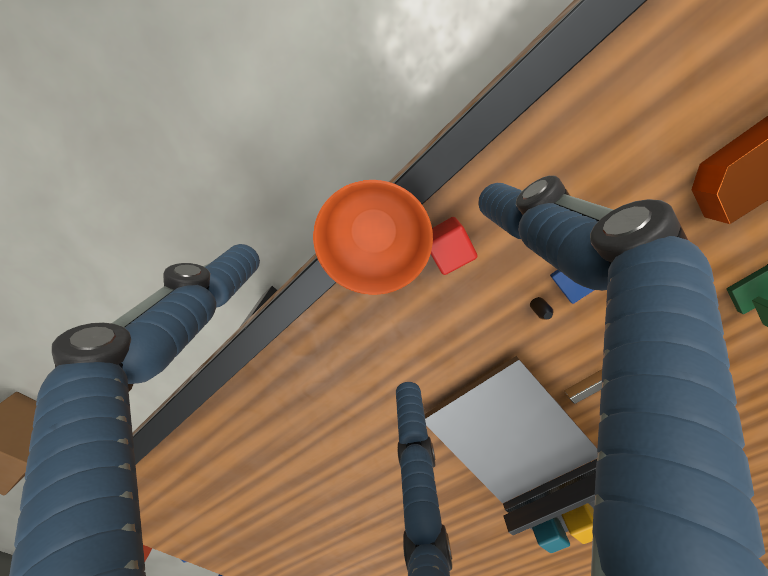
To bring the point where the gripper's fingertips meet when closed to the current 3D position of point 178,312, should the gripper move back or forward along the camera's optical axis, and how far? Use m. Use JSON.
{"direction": "back", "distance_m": 0.068}

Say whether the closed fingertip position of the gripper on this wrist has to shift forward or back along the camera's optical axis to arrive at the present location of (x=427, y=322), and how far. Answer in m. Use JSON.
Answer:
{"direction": "forward", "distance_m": 0.223}

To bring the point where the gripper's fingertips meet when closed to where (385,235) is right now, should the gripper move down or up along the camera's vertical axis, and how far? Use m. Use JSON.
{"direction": "up", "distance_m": 0.056}

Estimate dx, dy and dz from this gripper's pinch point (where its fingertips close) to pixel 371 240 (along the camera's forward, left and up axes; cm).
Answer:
(15.4, 1.2, 5.2)

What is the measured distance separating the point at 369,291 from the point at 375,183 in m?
0.10

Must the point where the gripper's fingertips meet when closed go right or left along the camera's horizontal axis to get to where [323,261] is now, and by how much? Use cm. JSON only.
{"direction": "left", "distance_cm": 5.6}

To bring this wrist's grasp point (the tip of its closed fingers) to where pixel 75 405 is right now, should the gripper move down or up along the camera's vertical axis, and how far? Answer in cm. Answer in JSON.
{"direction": "down", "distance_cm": 2.2}

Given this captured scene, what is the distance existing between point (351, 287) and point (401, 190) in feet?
0.34

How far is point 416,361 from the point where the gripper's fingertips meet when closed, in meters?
0.27

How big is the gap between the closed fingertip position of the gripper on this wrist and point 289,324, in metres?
0.24

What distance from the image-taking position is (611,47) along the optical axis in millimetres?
265

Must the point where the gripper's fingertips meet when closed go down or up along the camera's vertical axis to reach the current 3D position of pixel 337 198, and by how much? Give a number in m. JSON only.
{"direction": "up", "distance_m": 0.081}

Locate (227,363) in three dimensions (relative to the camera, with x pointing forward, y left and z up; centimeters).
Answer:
(40.1, 20.2, -9.7)

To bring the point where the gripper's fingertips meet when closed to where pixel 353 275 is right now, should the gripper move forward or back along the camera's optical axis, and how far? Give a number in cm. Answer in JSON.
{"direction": "forward", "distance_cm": 15.3}

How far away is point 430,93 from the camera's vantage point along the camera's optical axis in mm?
1003

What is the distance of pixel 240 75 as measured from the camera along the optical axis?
3.202 feet

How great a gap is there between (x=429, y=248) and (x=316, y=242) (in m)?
0.10

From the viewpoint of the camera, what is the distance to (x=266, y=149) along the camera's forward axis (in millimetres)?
1073

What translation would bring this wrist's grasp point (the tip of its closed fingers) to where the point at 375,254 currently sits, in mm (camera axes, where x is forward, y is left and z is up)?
(160, 8, 38)

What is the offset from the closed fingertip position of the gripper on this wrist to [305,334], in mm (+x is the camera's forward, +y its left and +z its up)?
(229, 99, -56)
